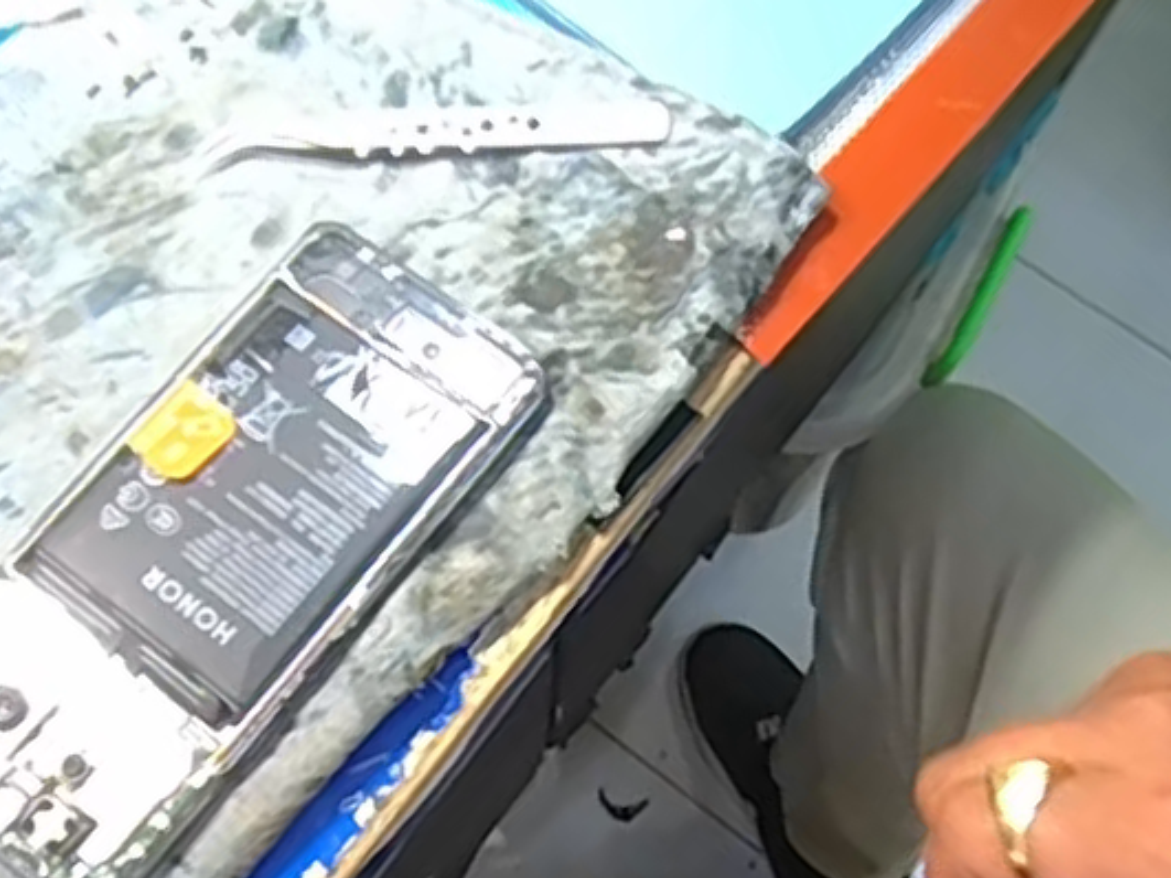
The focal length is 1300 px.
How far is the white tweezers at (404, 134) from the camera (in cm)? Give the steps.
Opposite edges: (201, 147), (674, 119)
True size across the view ≈ 12.1 cm
Apparent size = √((674 - 201)² + (147 - 119)²) = 474 px
Depth = focal length · true size / apparent size = 1300 · 12.1 / 474 = 33.2 cm
